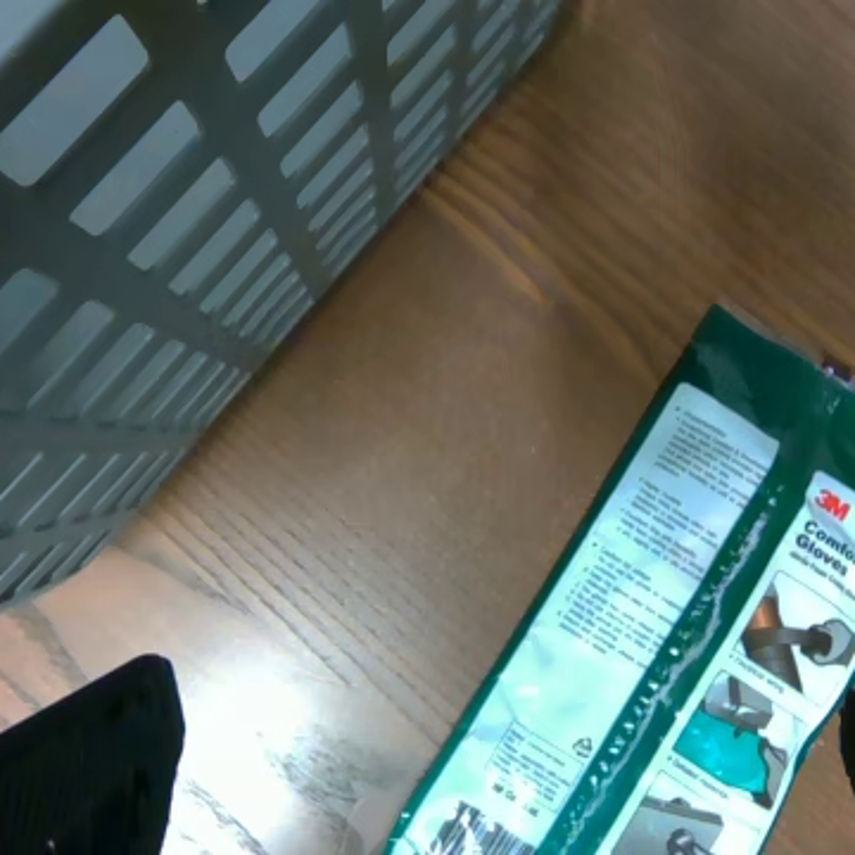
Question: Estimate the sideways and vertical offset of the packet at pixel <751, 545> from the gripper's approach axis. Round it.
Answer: Right: 4 inches / down: 5 inches

